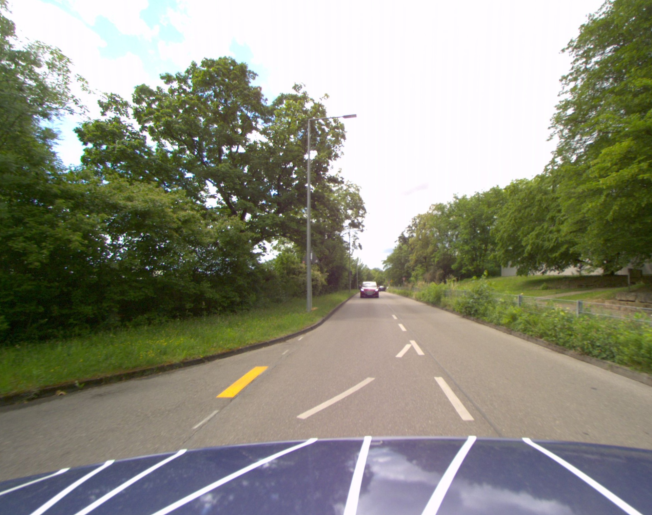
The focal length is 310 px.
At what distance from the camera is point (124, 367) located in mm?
5916

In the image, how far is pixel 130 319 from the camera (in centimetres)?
1001

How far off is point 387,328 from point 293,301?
32.7 ft

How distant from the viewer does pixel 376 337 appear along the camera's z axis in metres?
8.65

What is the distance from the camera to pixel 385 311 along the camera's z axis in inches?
638

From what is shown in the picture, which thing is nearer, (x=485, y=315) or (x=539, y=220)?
(x=485, y=315)

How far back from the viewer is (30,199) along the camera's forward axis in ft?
25.0

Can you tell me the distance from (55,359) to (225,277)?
6.85 metres

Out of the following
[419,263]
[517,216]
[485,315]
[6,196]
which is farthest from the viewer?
[419,263]

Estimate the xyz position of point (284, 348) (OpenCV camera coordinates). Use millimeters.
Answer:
(-998, 2336, 7950)

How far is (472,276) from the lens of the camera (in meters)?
50.1

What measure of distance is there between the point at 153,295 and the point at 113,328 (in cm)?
162

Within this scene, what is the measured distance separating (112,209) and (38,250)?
166cm

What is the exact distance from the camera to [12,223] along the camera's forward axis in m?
7.15

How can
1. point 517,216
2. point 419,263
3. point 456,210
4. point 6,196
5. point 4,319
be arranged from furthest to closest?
point 419,263 → point 456,210 → point 517,216 → point 6,196 → point 4,319

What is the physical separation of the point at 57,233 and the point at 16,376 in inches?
140

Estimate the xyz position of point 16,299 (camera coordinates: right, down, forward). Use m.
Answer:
(-6.18, 0.91, 7.19)

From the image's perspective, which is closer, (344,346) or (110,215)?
(344,346)

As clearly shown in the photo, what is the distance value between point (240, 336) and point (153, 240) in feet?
11.8

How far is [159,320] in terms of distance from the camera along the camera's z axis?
1026 cm

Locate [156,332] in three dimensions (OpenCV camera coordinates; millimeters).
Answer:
(-4520, 2084, 9021)

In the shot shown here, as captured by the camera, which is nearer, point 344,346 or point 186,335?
point 344,346

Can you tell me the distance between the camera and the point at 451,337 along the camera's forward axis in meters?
8.33
